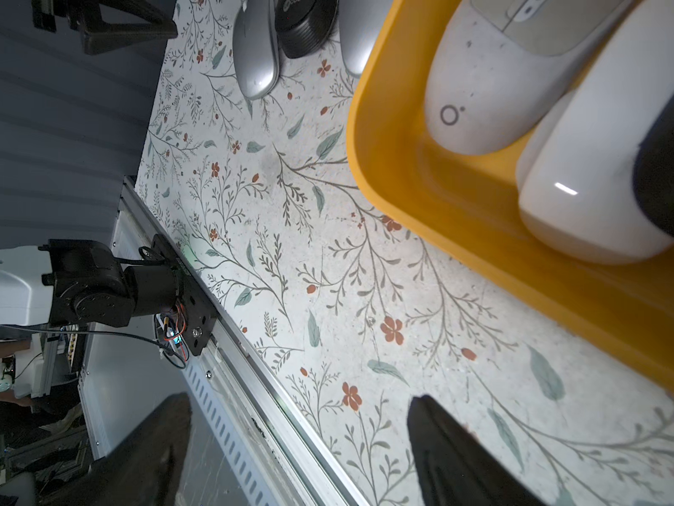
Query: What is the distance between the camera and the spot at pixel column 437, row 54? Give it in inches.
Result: approx. 6.4 in
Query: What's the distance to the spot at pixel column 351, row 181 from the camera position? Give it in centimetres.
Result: approx. 23.7 cm
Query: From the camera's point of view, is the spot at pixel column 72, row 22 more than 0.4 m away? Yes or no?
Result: no
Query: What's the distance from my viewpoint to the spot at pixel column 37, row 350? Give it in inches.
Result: approx. 32.7 in
